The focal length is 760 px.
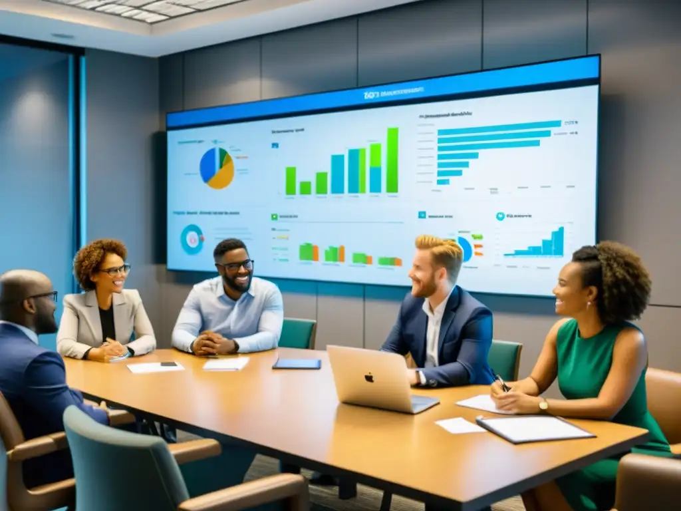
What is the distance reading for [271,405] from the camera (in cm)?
303

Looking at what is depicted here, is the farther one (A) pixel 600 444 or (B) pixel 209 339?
(B) pixel 209 339

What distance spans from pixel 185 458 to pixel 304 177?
160 inches

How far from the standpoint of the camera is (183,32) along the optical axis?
21.7ft

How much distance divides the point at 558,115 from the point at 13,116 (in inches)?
191

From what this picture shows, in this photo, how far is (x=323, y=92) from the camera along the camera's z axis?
20.5 ft

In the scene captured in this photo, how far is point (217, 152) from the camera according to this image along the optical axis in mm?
7055

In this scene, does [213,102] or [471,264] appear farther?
[213,102]

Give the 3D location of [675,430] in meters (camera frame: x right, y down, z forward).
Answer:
(1.41, 0.74, 3.19)

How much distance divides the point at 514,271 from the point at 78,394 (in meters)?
3.07

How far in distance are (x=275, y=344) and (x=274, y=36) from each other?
11.1 feet

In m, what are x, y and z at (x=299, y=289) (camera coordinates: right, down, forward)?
(-0.36, 0.30, 6.59)

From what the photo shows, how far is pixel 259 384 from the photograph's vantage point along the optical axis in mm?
3459

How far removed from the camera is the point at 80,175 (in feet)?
24.2

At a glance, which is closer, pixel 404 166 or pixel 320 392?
pixel 320 392

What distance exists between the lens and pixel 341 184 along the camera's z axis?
612 cm

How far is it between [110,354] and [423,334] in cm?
169

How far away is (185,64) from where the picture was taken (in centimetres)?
754

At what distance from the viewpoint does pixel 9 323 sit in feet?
9.41

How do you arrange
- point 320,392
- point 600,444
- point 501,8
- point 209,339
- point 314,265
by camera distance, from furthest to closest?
point 314,265 → point 501,8 → point 209,339 → point 320,392 → point 600,444

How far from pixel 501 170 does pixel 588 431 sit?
2.79 m

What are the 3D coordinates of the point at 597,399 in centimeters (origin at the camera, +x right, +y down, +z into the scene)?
(96, 54, 284)

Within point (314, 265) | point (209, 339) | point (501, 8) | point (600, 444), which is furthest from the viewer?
point (314, 265)
